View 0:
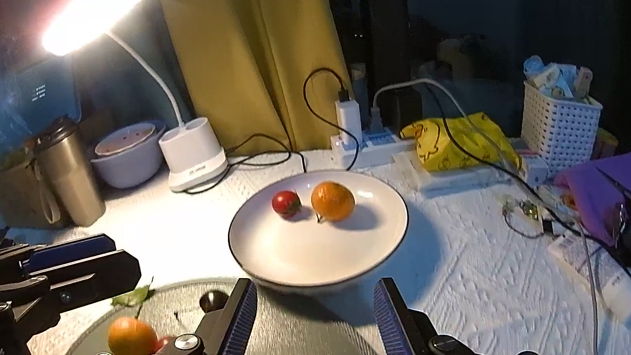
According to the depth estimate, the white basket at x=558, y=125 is 0.28 m from the camera.
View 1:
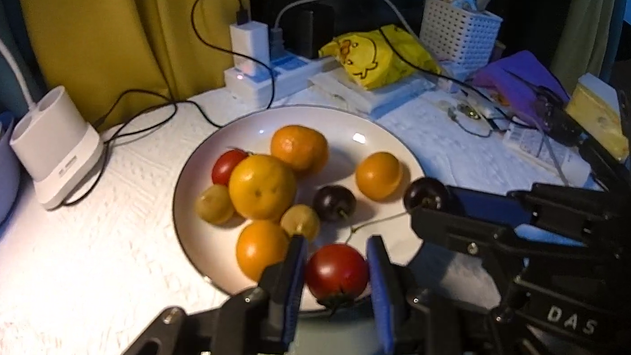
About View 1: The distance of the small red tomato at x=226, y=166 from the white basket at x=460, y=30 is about 0.35 m.
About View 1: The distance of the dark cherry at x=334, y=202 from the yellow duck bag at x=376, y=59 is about 0.18 m.
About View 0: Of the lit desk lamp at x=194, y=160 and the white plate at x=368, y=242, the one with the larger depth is the lit desk lamp.
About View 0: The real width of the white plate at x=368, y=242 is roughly 0.18 m.
